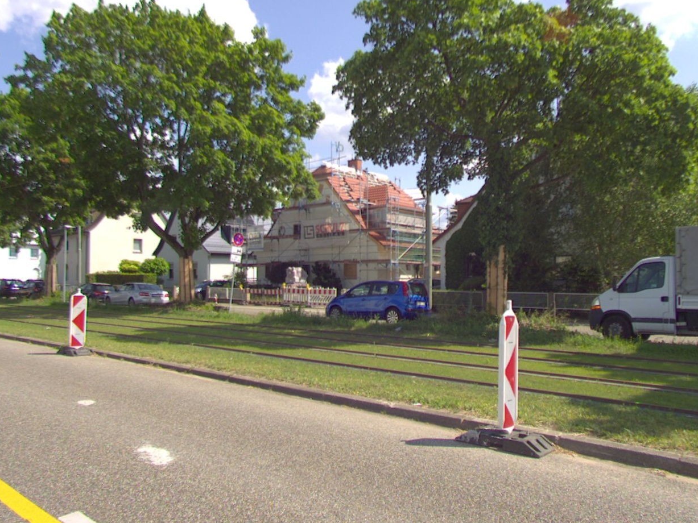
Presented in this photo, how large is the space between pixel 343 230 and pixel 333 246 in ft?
4.51

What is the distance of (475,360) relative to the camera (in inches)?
431

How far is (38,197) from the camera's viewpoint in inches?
1422

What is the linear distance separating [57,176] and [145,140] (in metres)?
12.5

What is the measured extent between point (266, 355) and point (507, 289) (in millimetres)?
8093

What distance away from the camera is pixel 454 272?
3295cm

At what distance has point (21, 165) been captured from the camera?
36.5 m

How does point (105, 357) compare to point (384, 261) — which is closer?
point (105, 357)

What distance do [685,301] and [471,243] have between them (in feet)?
63.9

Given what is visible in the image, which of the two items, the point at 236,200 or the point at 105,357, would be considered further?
the point at 236,200

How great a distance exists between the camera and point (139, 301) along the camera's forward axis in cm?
3040

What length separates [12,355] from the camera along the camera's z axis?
11.6 metres

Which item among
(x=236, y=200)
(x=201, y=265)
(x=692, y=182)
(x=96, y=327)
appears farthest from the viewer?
(x=201, y=265)

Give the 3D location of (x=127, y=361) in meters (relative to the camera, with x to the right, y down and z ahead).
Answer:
(-4.06, 1.78, 10.51)

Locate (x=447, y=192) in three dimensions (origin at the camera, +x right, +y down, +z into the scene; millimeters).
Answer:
(3424, -2323, 19511)

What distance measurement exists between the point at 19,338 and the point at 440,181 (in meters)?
12.8

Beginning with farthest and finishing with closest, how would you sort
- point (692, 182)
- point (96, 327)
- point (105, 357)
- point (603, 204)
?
point (603, 204)
point (96, 327)
point (692, 182)
point (105, 357)

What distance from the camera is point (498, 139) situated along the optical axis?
14725mm

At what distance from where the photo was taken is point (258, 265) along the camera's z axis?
45.6 m

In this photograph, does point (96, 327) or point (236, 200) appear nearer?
point (96, 327)

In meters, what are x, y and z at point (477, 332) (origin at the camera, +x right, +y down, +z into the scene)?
(3.36, 1.79, 14.71)

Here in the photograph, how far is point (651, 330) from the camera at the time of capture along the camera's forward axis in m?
13.4

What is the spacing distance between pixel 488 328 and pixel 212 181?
51.1 feet
